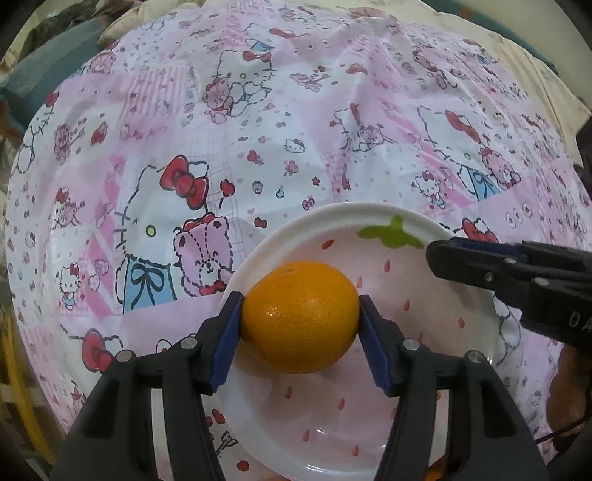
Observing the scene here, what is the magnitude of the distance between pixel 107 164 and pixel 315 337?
255mm

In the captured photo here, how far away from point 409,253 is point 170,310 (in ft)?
0.568

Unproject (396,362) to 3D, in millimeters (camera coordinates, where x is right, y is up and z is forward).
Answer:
(35, -43, 67)

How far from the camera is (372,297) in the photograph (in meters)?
0.154

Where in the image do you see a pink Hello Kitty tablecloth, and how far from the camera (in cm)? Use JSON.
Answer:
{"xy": [297, 110], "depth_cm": 19.7}

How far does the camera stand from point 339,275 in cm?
11.1

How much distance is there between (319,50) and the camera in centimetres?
24.0

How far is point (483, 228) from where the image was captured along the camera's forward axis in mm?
162

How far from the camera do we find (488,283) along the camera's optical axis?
0.283ft

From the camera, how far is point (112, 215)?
15.7 centimetres

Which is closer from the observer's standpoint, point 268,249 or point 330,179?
point 268,249

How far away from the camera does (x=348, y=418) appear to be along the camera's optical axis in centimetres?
11.9

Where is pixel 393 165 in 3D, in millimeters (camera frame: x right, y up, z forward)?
(87, 67, 188)

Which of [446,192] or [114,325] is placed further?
[446,192]

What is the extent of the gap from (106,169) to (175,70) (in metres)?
0.176

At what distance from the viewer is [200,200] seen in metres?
0.165

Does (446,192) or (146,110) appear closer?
(446,192)

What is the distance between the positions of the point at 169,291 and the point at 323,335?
0.107 meters
